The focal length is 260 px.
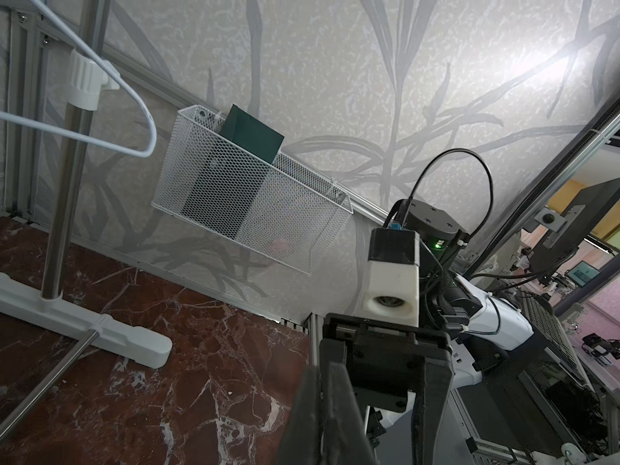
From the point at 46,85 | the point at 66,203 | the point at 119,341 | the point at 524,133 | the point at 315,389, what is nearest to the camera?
the point at 315,389

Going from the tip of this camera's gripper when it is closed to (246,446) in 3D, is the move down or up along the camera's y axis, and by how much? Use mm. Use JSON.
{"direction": "down", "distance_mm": 300}

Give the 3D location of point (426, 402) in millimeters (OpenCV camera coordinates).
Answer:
(75, 102, 163)

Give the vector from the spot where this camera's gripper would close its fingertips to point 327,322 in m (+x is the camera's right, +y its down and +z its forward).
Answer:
(0.009, 0.020, 0.122)

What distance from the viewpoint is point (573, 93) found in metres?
0.521

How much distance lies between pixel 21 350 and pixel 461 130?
0.867 metres

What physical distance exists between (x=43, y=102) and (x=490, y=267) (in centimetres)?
108.1

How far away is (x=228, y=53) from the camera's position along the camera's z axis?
49.3cm

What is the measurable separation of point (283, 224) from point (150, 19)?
1.341 feet

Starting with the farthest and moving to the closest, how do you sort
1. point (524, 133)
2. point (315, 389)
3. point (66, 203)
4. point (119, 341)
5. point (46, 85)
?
1. point (524, 133)
2. point (46, 85)
3. point (119, 341)
4. point (66, 203)
5. point (315, 389)

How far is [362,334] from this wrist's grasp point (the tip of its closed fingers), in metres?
0.115

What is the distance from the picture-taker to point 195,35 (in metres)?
0.481

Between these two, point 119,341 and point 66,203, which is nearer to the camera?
point 66,203

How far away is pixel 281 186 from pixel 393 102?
0.285 metres

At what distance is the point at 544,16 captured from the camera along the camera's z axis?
45.9 centimetres

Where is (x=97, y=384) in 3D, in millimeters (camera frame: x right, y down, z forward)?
(-331, 222, 431)

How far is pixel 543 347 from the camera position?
38.2 centimetres

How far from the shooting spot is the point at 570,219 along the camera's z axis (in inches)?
22.65

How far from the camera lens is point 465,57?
0.494m

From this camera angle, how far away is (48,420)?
378 mm

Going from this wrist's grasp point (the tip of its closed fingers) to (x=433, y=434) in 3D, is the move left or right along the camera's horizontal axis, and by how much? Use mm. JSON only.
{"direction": "right", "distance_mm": 69}

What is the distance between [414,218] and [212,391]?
485mm

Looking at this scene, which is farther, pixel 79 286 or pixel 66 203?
pixel 79 286

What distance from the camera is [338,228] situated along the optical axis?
0.600 metres

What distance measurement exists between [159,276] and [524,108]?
0.893 meters

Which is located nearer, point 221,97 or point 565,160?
point 221,97

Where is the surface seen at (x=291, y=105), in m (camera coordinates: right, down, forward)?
(-0.037, -0.243, 0.534)
